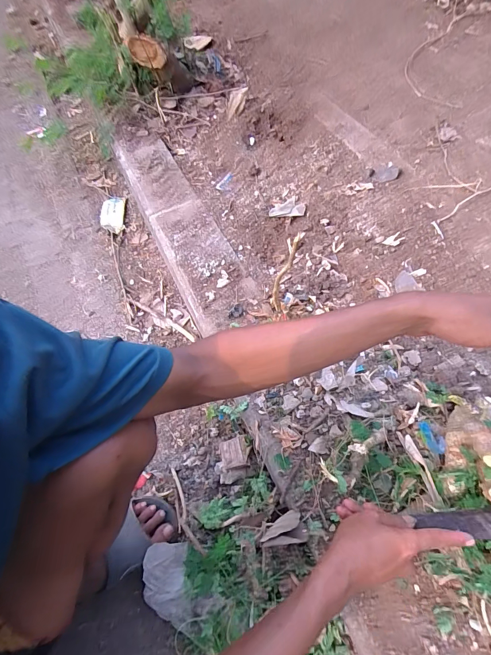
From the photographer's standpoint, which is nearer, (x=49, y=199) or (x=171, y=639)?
(x=171, y=639)

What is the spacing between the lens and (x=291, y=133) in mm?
1078

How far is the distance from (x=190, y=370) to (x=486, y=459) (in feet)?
1.197

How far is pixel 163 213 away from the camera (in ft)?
2.962

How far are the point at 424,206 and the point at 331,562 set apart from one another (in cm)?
82.7

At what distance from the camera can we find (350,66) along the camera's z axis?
1208 millimetres

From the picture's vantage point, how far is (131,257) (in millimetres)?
1000

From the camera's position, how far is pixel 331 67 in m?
1.254

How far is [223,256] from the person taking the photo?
2.630 ft

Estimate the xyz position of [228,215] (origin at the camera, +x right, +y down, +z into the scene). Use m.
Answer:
(-0.044, -0.293, 0.883)

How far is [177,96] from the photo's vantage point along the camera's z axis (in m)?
1.207

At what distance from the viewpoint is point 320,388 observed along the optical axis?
1.937 feet

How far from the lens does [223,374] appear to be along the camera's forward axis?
363 millimetres

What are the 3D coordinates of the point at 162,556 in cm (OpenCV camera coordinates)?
(-13.6, 37.3, 54.9)

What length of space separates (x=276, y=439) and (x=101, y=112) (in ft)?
4.292

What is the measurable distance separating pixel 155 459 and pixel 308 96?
123.5 centimetres

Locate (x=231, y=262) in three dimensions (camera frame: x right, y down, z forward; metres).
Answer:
(-0.033, -0.151, 0.788)

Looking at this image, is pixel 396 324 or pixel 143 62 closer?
pixel 396 324

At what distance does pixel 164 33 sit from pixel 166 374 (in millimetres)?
1361

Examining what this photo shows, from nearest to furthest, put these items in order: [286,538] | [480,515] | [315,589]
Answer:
1. [315,589]
2. [480,515]
3. [286,538]

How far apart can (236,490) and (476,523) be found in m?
0.386

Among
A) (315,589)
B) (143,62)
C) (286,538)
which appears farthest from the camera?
(143,62)

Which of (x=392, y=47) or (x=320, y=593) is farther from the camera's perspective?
(x=392, y=47)
